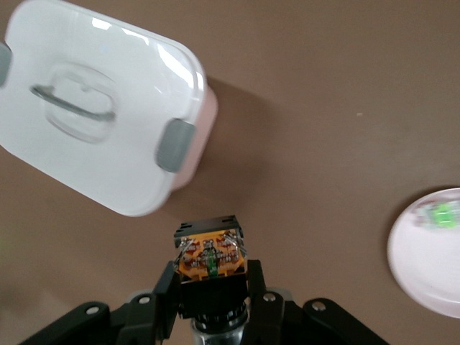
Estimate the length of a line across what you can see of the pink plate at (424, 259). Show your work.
Physical span ≈ 16.1 cm
Edges: (423, 197), (423, 305)
Apparent span = 305 - 197 = 108 px
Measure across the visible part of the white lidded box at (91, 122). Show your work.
Physical span ≈ 23.7 cm
Edges: (67, 185), (129, 25)
Apparent span = √((129 - 67)² + (185 - 25)²) = 172 px
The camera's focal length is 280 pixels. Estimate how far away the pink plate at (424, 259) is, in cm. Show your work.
Depth = focal length · physical span / apparent span = 280 · 16.1 / 108 = 41.7 cm
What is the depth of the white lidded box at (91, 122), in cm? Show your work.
Depth = focal length · physical span / apparent span = 280 · 23.7 / 172 = 38.6 cm
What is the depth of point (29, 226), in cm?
62.8
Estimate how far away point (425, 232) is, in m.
0.407
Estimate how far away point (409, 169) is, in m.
0.413
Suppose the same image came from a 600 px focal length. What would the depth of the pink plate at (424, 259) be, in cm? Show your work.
Depth = focal length · physical span / apparent span = 600 · 16.1 / 108 = 89.4 cm
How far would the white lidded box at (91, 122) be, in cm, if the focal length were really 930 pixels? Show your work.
Depth = focal length · physical span / apparent span = 930 · 23.7 / 172 = 128.1 cm
